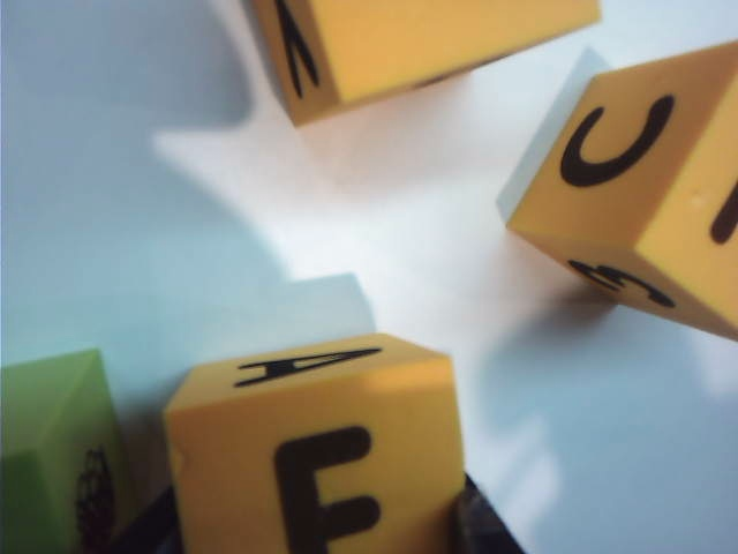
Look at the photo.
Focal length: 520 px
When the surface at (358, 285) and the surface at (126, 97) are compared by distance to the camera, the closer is the surface at (126, 97).
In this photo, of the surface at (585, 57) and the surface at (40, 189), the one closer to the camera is the surface at (40, 189).
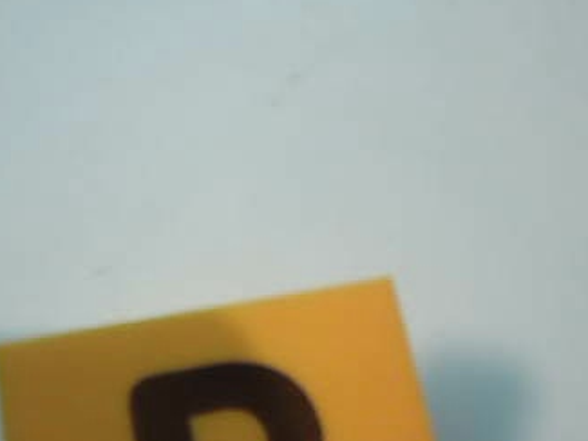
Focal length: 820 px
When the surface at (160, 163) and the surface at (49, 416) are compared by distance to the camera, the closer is the surface at (49, 416).
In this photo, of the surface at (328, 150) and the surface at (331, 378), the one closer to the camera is the surface at (331, 378).
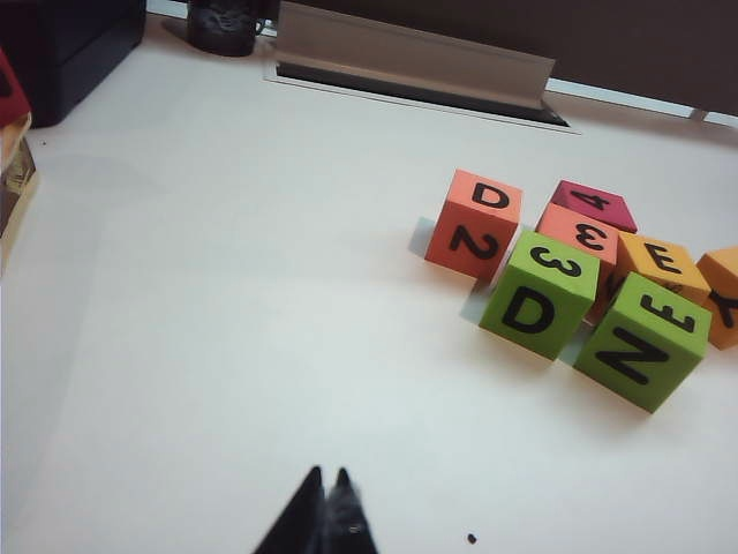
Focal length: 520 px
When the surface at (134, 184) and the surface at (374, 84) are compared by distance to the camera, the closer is the surface at (134, 184).
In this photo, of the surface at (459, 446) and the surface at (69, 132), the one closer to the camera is the surface at (459, 446).
